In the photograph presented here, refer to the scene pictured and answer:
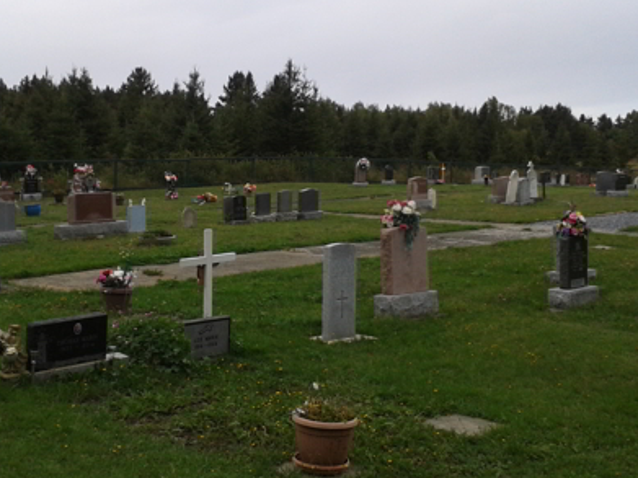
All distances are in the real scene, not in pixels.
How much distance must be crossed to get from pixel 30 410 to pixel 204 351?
2.11 metres

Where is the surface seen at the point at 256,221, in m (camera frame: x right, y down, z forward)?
(-1.78, -0.52, 24.59)

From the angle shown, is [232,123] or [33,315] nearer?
[33,315]

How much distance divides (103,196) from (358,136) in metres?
44.6

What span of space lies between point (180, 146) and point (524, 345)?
41.9m

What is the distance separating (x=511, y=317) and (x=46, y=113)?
1646 inches

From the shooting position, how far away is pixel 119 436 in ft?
21.2

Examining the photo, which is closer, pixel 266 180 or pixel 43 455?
pixel 43 455

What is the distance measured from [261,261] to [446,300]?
4.96 m

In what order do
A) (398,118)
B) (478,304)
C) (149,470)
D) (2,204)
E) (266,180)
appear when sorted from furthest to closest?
(398,118) > (266,180) > (2,204) > (478,304) > (149,470)

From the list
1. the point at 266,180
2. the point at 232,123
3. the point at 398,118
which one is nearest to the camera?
the point at 266,180

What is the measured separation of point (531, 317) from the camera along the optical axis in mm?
11356

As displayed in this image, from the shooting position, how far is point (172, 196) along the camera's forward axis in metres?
34.0

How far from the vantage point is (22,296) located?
1196cm

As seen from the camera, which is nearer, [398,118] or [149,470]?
[149,470]

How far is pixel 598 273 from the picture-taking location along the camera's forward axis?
14.7 m

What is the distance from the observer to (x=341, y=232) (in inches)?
843

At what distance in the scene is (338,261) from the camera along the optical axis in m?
9.88

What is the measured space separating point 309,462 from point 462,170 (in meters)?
53.2

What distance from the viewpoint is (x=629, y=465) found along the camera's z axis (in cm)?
614

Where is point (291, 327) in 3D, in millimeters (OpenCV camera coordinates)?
(-339, 1059, 10411)

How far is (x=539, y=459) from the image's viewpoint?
627 cm

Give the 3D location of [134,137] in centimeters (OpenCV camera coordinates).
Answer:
(-1085, -595, 4974)
